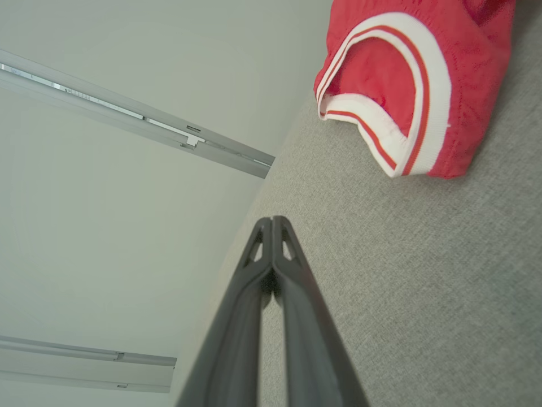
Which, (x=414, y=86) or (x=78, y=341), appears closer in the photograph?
(x=414, y=86)

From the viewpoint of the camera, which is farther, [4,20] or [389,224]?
[4,20]

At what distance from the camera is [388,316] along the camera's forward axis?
17.0 centimetres

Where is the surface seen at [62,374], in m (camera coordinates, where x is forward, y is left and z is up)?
(0.967, 0.769, -0.632)

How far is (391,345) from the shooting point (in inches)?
6.45

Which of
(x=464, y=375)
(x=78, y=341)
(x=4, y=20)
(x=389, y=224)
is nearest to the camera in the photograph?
(x=464, y=375)

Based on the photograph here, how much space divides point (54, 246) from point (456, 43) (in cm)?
93.3

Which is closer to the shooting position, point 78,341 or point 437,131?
point 437,131

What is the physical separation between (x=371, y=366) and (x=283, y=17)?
62.5cm

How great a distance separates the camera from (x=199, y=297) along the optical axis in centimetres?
91.0

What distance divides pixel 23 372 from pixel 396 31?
144.8 cm

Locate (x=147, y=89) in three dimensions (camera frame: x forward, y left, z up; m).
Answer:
(0.592, 0.269, 0.248)

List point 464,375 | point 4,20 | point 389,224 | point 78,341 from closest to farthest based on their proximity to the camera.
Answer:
1. point 464,375
2. point 389,224
3. point 4,20
4. point 78,341

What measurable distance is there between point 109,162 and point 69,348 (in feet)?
2.39

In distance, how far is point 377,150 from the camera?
178 millimetres

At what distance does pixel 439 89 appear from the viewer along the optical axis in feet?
0.49

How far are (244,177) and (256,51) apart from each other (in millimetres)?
297

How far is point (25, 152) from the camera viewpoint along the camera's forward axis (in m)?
0.61

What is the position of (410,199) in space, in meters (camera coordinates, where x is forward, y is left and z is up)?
(0.179, -0.089, 0.002)

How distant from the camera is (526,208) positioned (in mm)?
125

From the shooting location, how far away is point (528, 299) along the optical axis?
116 millimetres

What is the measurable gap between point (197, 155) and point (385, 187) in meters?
0.56

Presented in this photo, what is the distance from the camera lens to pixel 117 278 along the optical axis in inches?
32.01
